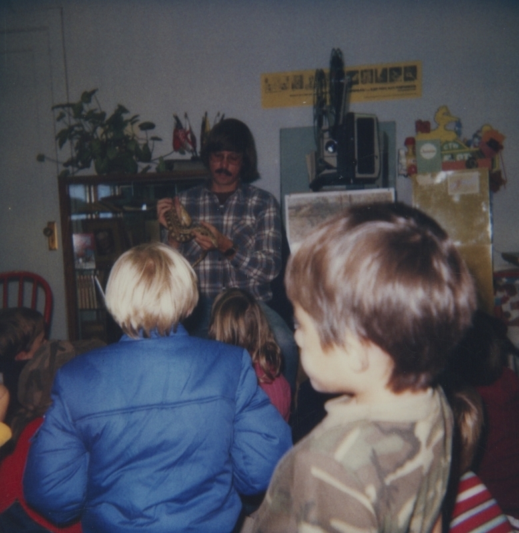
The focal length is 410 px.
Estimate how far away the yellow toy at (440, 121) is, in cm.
293.6
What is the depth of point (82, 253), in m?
3.018
